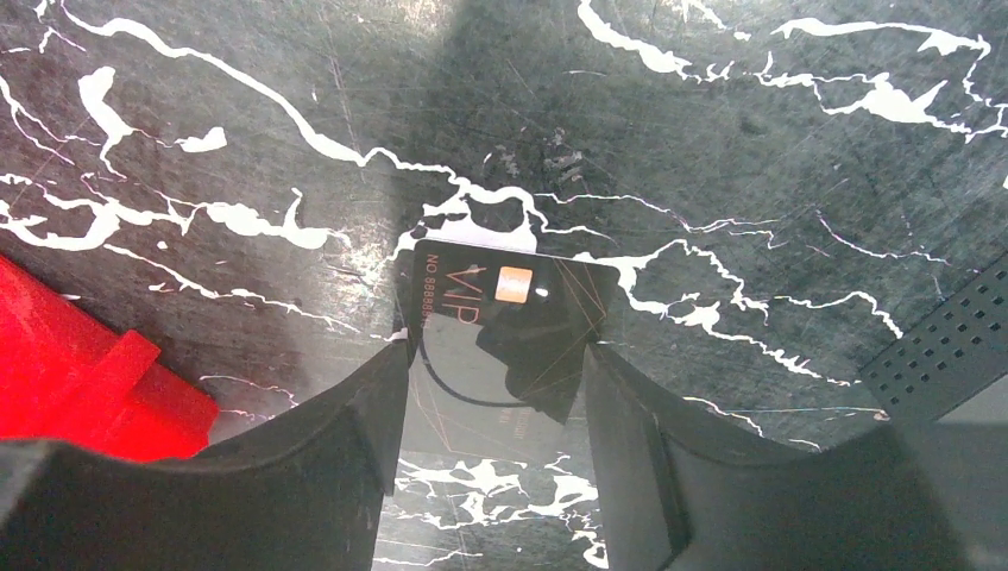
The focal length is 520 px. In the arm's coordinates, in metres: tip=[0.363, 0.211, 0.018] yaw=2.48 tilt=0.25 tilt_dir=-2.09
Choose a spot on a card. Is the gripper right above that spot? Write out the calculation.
Card: pixel (505, 318)
Going straight down, the gripper lands at: (498, 350)
Offset right in the image ≈ 0.002 m
Offset up in the image ≈ 0.012 m
Image right, in the arm's axes = (cos(yaw), sin(yaw)) = (cos(2.48), sin(2.48)) = (-0.789, 0.614)
Image up, in the arm's axes = (-sin(yaw), cos(yaw)) = (-0.614, -0.789)
Move = offset right * image right + offset up * image up = 0.002 * (-0.789, 0.614) + 0.012 * (-0.614, -0.789) = (-0.009, -0.008) m
Goal = tip + move = (0.363, 0.211) + (-0.009, -0.008) = (0.354, 0.203) m
Distance to move = sqrt((-0.009)^2 + (-0.008)^2) = 0.012 m
Lined up (within 0.02 m)? 0.012 < 0.02, so yes
